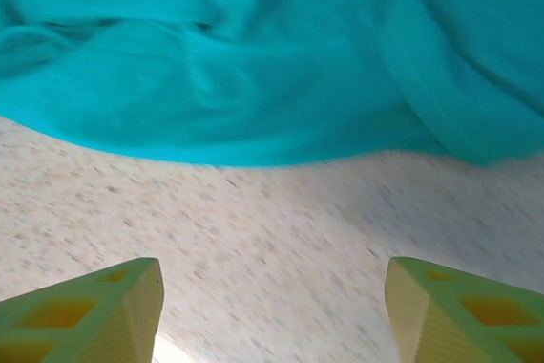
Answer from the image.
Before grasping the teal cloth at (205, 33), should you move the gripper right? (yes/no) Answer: No
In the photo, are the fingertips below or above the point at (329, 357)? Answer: Above
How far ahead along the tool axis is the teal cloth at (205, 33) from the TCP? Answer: 5.4 in
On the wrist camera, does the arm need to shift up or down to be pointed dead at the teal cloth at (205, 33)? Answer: Up
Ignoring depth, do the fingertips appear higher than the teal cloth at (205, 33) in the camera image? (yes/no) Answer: No
